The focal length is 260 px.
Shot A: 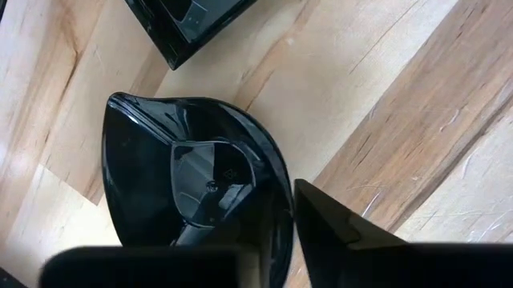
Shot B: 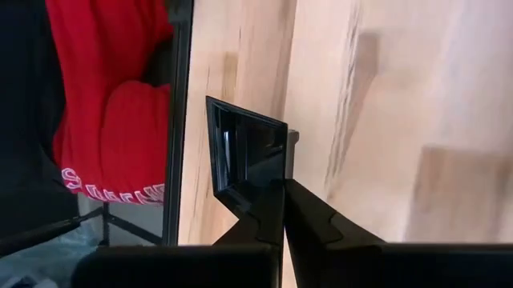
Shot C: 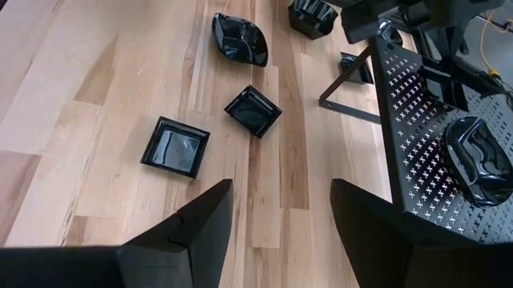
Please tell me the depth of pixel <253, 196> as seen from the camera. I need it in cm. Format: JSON {"answer_cm": 32.4}
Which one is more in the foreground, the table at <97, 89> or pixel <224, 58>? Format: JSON {"answer": "table at <97, 89>"}
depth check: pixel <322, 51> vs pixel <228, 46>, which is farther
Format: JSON {"answer": "pixel <322, 51>"}
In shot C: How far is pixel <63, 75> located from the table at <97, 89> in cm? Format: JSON {"answer_cm": 3.9}
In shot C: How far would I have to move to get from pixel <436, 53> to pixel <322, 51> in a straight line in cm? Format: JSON {"answer_cm": 29.9}
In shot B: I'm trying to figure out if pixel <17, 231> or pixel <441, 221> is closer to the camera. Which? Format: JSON {"answer": "pixel <441, 221>"}
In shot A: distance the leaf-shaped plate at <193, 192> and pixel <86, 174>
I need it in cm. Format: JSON {"answer_cm": 8.3}
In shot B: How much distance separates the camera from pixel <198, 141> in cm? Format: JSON {"answer_cm": 22.8}
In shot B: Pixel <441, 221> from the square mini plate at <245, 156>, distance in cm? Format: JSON {"answer_cm": 11.6}
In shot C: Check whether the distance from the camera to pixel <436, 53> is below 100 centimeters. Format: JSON {"answer": true}
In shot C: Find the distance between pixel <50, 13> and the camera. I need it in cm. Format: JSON {"answer_cm": 32.5}
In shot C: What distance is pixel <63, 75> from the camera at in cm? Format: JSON {"answer_cm": 30.2}
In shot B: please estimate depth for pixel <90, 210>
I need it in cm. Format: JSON {"answer_cm": 196.4}
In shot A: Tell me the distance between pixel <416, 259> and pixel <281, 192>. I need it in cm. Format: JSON {"answer_cm": 6.8}
